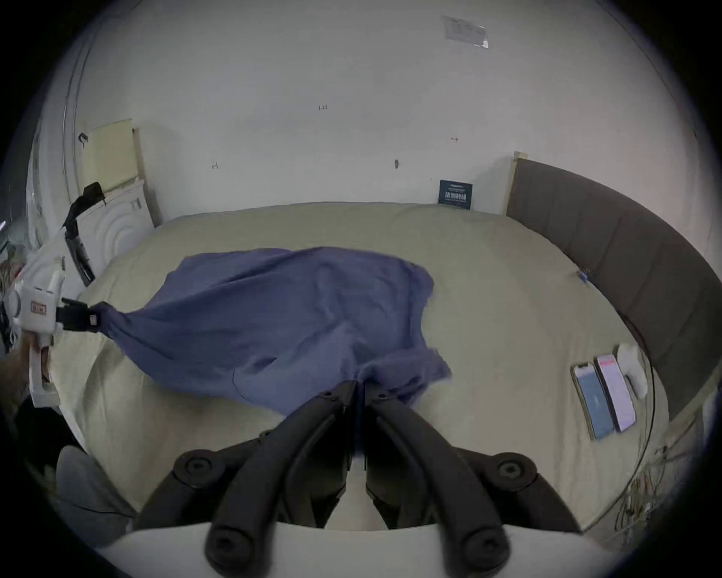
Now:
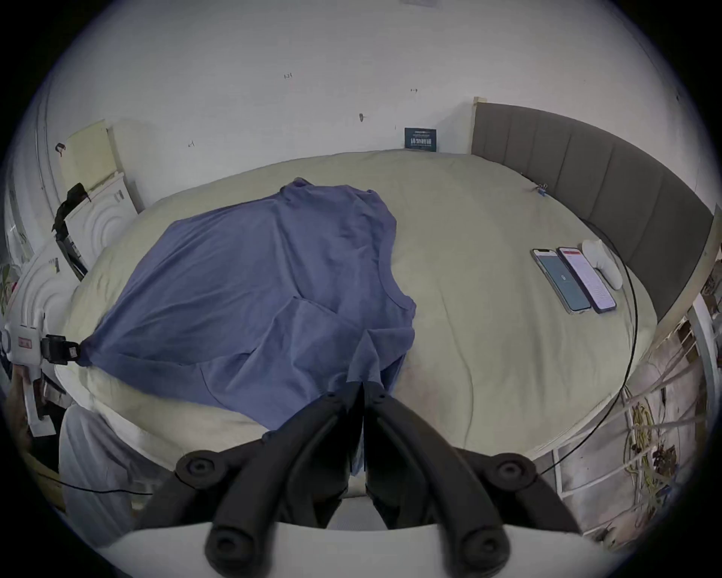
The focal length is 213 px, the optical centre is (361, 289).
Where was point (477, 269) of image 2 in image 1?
[518, 408]
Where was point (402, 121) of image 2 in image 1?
[438, 172]
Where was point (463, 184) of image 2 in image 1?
[507, 269]
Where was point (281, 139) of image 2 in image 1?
[310, 177]
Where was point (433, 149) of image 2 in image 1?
[467, 206]
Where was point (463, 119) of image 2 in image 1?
[501, 175]
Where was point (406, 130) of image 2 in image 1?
[442, 182]
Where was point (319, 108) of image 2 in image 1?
[353, 149]
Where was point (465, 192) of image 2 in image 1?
[510, 282]
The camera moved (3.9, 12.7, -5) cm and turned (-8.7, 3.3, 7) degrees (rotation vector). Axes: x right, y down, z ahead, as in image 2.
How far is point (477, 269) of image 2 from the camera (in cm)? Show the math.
Same point in image 1: (518, 408)
Lens distortion: too large to triangulate
Depth by eye ≈ 28.2 cm
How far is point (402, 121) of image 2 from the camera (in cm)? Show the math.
Same point in image 1: (438, 172)
Lens distortion: too large to triangulate
Depth by eye ≈ 85.9 cm
